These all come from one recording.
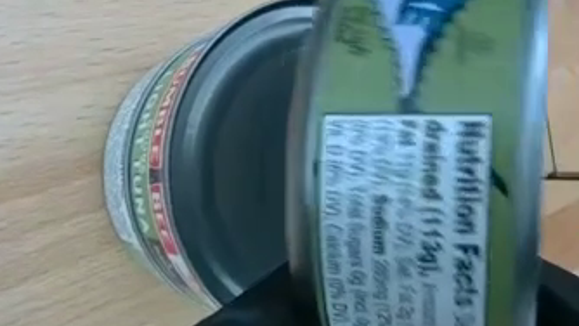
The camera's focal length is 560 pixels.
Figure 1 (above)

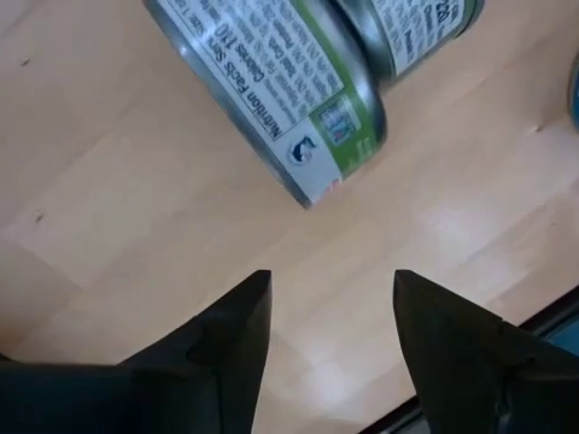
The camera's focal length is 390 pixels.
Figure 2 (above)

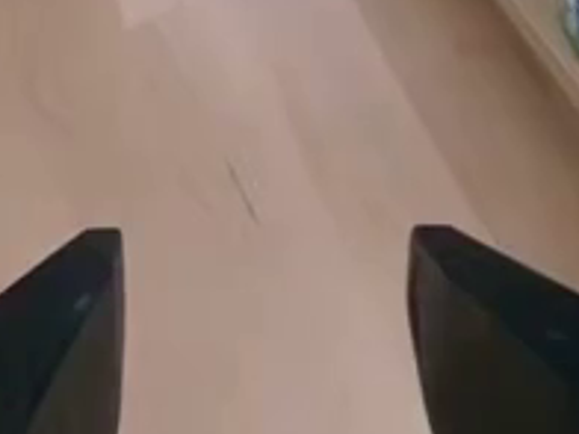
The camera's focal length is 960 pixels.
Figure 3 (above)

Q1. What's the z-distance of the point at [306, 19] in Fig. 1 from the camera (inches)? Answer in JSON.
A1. {"answer_in": 5.3}

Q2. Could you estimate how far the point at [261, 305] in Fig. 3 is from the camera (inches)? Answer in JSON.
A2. {"answer_in": 13.9}

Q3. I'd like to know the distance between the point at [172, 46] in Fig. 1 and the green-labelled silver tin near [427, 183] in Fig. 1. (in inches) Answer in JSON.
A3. {"answer_in": 4.9}

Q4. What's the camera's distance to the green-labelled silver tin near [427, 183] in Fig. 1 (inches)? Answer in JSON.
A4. {"answer_in": 2.9}

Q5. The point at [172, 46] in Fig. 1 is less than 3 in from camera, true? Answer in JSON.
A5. {"answer": false}

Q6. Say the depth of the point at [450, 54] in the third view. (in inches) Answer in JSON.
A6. {"answer_in": 15.4}

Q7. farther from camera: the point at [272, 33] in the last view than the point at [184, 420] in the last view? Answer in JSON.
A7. {"answer": true}

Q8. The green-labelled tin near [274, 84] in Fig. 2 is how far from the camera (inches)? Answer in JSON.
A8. {"answer_in": 3.5}

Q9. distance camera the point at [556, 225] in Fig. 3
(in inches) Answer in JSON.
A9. {"answer_in": 14.0}

